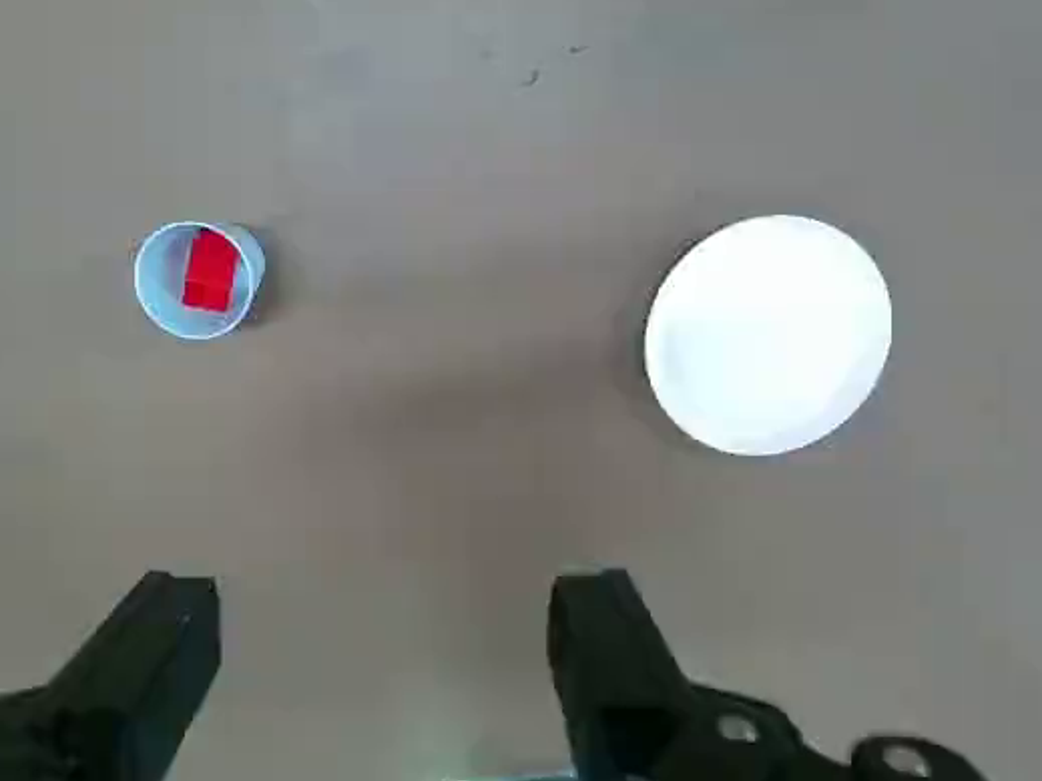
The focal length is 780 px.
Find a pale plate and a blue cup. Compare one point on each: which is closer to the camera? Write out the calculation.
Pale plate: at (769, 336), depth ≈ 58.5 cm
Blue cup: at (161, 280), depth ≈ 52.4 cm
Depths: 52.4 < 58.5
Closer: blue cup
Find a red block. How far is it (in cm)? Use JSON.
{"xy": [209, 270], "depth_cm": 53.4}
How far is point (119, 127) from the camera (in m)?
0.554
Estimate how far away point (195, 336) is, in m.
0.530
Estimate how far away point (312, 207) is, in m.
0.568
